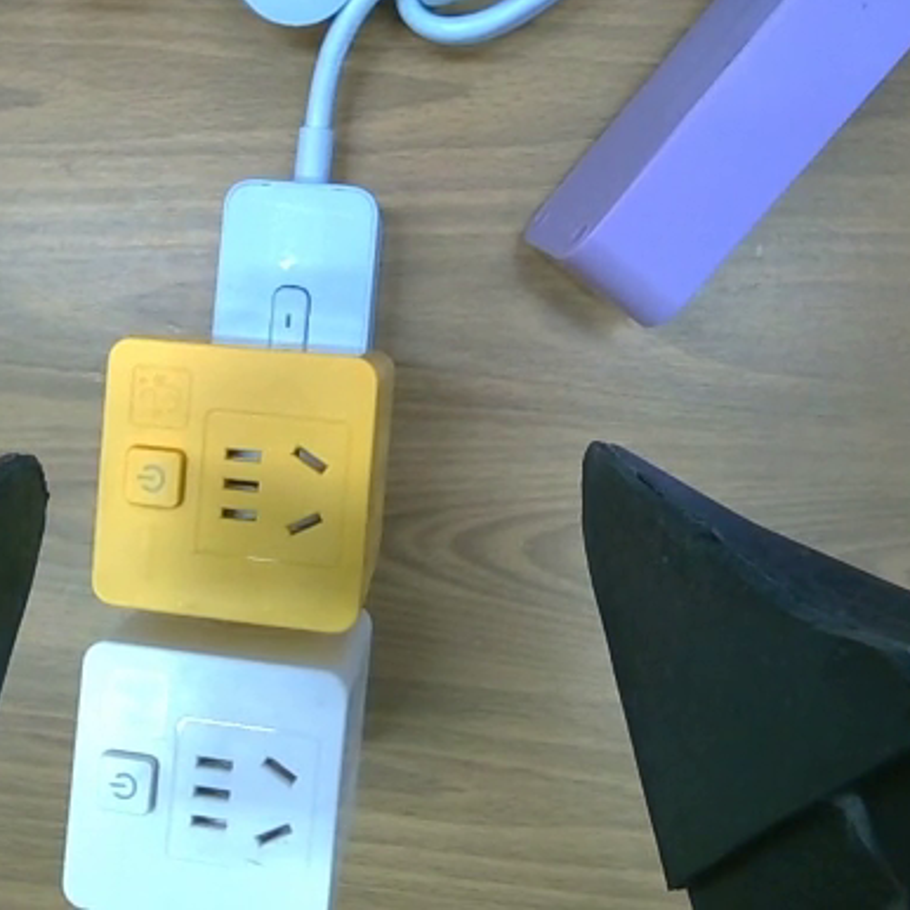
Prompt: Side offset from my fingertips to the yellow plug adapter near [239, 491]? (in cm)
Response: Something like 1.6 cm left.

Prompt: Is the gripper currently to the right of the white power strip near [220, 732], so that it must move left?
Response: Yes

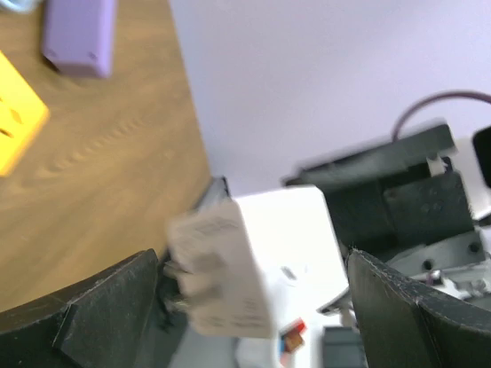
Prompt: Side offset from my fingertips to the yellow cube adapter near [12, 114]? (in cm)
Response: Something like 13.1 cm left.

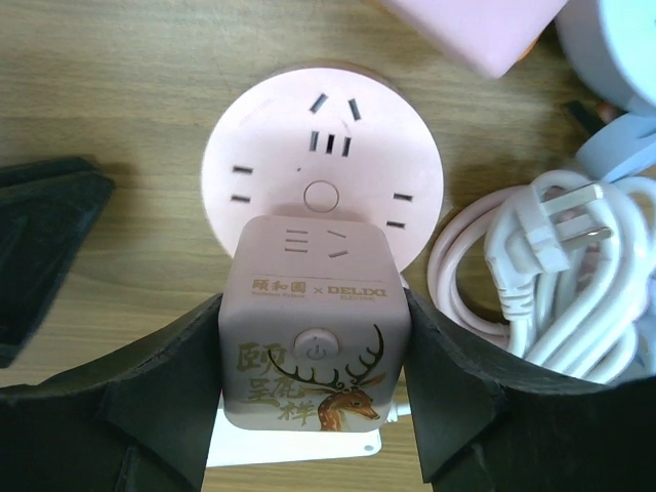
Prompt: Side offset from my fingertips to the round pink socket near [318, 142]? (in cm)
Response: Something like 0.1 cm right.

